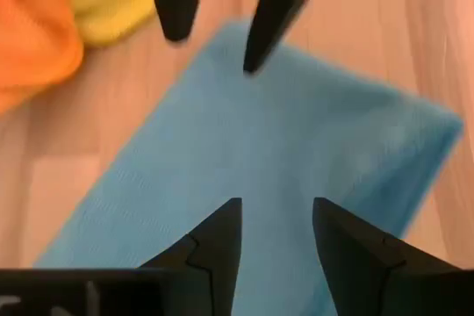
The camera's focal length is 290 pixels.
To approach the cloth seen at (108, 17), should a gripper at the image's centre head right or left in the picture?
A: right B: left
B
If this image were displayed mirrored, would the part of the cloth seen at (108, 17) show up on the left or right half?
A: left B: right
B
